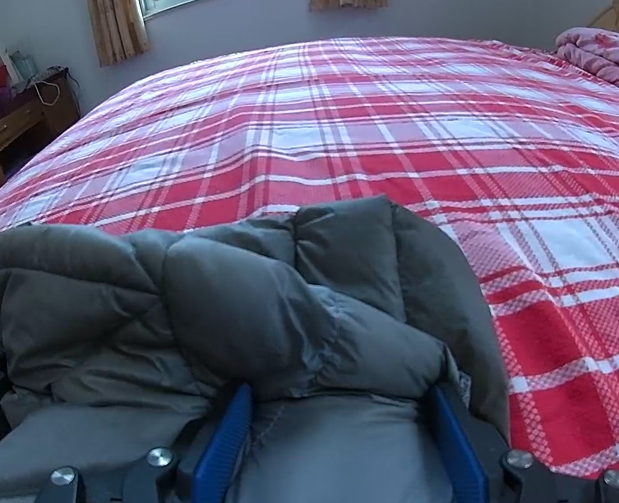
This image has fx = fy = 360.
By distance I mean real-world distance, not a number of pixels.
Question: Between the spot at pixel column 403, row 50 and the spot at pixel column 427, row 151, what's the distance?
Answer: 610 millimeters.

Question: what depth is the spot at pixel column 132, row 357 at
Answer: 109 millimeters.

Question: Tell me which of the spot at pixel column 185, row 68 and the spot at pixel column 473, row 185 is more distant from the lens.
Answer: The spot at pixel column 185, row 68.

